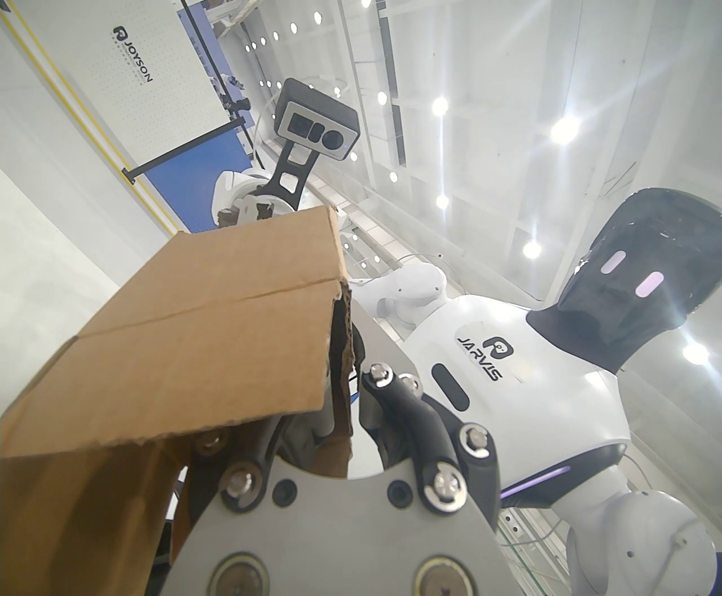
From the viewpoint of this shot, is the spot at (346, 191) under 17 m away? yes
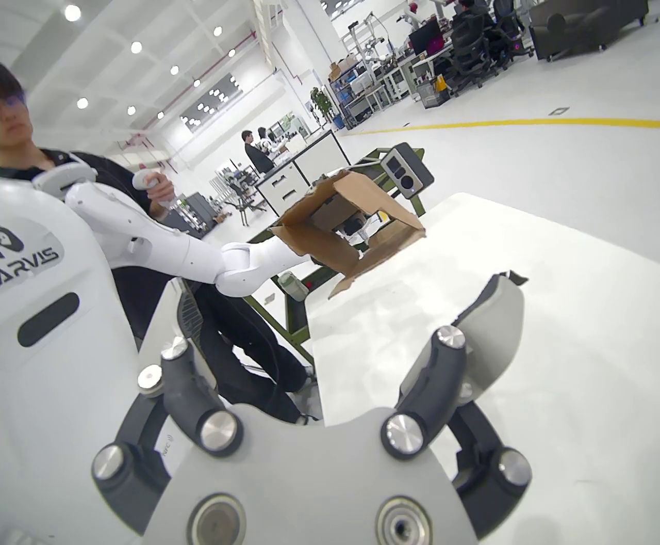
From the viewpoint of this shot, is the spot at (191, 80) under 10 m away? yes
